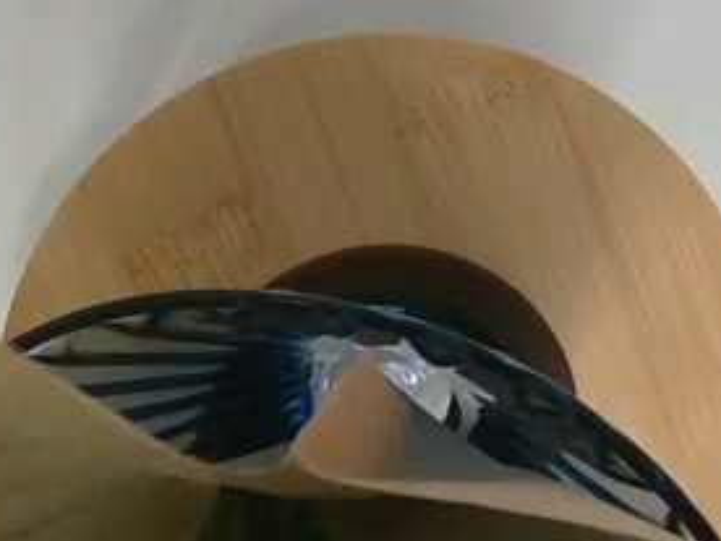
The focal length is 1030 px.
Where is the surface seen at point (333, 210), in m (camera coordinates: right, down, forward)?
(-0.004, -0.009, 0.153)

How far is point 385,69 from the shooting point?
151mm

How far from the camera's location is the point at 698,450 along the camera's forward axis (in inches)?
6.57

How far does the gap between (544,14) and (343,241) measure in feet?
0.422

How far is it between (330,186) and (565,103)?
36mm

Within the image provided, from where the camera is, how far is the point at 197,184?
15.1 centimetres

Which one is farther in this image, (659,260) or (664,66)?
(664,66)

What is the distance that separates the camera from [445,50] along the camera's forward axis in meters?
0.152

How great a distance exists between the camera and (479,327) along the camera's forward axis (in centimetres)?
16.0

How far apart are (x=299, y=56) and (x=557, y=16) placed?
128 mm

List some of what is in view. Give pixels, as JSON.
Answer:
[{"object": "dripper", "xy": [168, 382]}]

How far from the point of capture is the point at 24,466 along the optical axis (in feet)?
0.382

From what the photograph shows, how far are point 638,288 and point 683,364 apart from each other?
1.5 cm

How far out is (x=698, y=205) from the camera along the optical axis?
0.160m

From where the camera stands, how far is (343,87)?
5.93 inches

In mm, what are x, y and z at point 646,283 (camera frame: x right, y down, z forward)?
(43, 2, 161)

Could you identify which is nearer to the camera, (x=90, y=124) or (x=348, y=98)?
(x=348, y=98)
